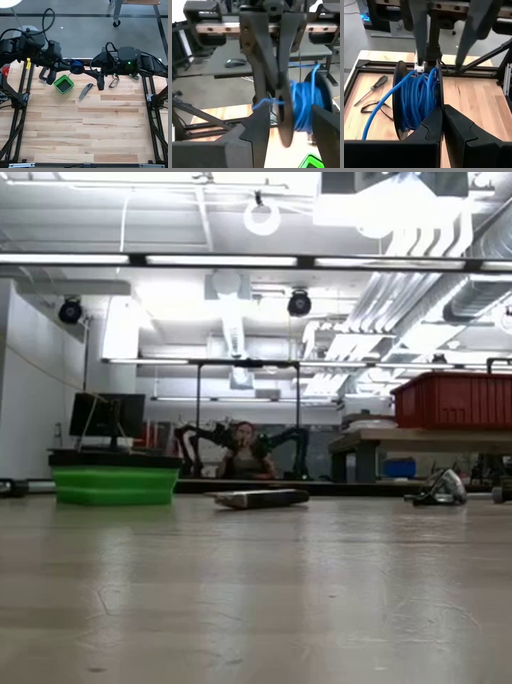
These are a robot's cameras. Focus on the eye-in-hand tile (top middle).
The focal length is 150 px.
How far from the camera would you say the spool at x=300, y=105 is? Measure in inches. 5 in
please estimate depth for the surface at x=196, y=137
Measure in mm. 709 mm
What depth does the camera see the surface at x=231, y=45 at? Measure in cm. 130 cm
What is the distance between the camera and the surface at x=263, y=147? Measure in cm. 8 cm
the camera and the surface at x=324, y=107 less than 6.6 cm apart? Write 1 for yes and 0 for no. 0
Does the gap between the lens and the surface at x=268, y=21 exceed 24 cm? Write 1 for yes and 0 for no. 0
